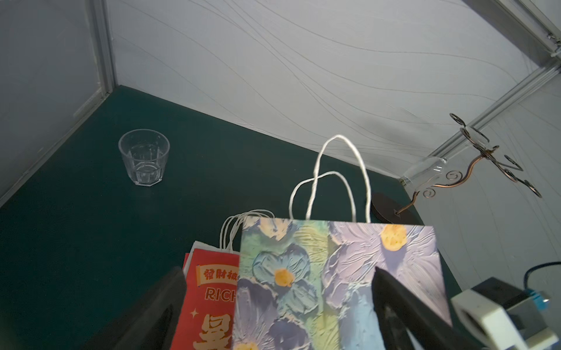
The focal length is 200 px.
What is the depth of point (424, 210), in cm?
82.2
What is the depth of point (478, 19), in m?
0.506
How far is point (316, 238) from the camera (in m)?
0.228
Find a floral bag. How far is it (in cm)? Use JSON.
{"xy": [304, 305], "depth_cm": 20.5}
